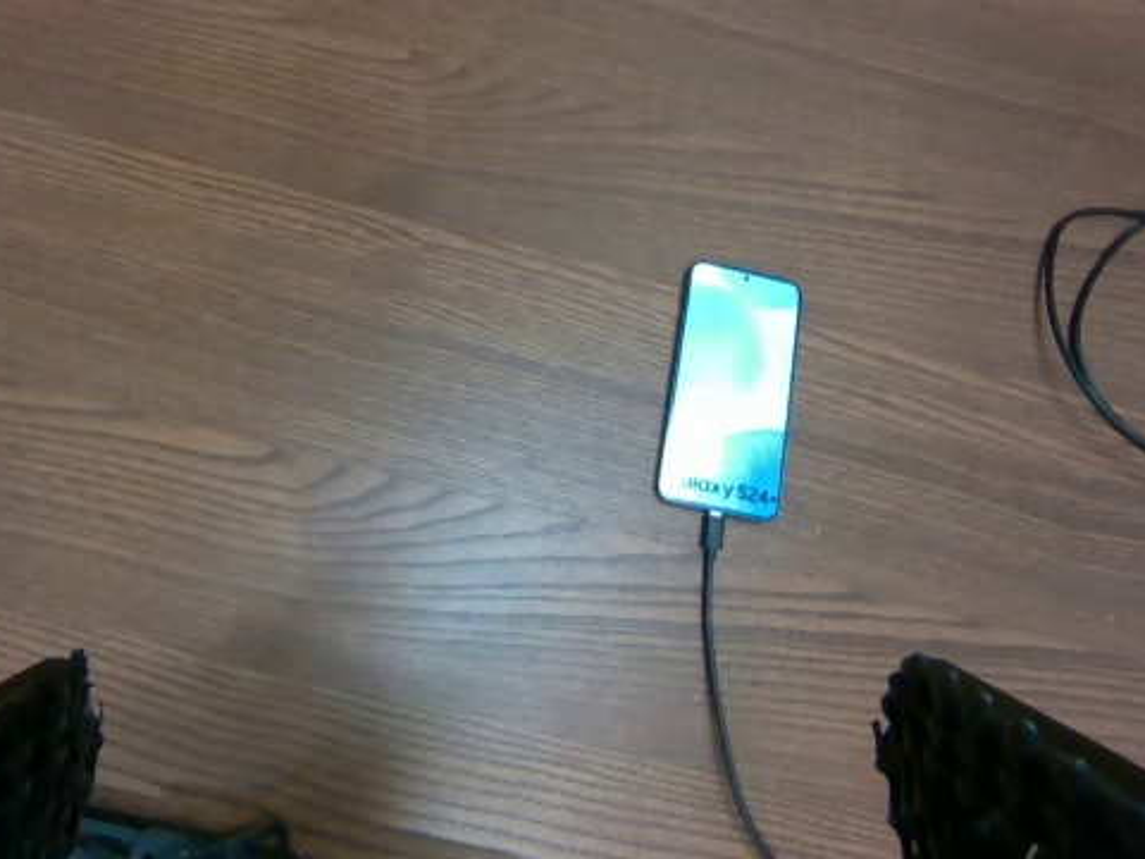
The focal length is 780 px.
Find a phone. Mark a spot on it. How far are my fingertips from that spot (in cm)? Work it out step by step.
Where the fingertips would meet: pixel (459, 704), depth ~ 9.5 cm
Phone: pixel (738, 330), depth ~ 48.6 cm
Forward = object depth - fingertip depth = 48.6 - 9.5 = 39.1 cm
Right of the fingertips ~ 17.1 cm
Down from the fingertips ~ -9.6 cm
Distance = sqrt(forward**2 + right**2 + down**2) = sqrt(39.1**2 + 17.1**2 + (-9.6)**2) = 43.7 cm
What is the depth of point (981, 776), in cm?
7.7
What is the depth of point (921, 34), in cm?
56.7
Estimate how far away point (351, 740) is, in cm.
41.8
